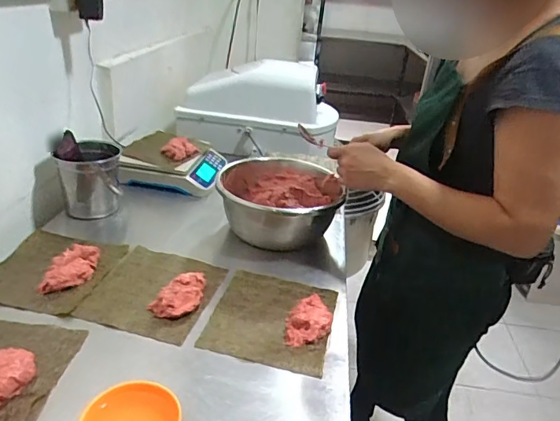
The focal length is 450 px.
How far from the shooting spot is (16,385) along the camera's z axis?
0.560 m

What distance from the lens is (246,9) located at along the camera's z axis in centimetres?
230.9

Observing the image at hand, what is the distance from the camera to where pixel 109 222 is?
0.960 m

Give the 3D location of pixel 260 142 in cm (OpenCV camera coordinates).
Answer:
(-6.2, -21.8, 145.9)

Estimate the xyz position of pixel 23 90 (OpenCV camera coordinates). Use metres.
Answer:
(-0.513, -0.239, 0.905)

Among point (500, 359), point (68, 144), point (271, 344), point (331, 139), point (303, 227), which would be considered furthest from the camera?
point (500, 359)

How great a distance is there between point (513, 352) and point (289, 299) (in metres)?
1.547

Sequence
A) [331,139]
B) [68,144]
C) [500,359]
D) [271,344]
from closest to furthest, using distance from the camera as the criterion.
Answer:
1. [271,344]
2. [68,144]
3. [331,139]
4. [500,359]

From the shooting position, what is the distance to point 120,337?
0.668 m

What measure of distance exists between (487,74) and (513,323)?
1595 millimetres

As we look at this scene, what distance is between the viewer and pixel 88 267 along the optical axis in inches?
30.34

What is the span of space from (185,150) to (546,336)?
5.674 ft

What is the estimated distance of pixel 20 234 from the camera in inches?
34.83

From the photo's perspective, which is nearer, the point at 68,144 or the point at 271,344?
the point at 271,344

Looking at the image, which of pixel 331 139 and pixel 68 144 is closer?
pixel 68 144

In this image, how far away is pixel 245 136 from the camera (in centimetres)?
143.7

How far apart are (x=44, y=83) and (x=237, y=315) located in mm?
644

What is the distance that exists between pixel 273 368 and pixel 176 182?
57.4cm

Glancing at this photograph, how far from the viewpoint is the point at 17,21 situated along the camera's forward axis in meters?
0.869

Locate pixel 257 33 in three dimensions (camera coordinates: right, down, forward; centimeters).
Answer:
(-12.5, -98.7, 251.1)

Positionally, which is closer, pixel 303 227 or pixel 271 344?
pixel 271 344

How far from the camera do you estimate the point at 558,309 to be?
198.7 cm

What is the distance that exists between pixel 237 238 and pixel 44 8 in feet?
1.977
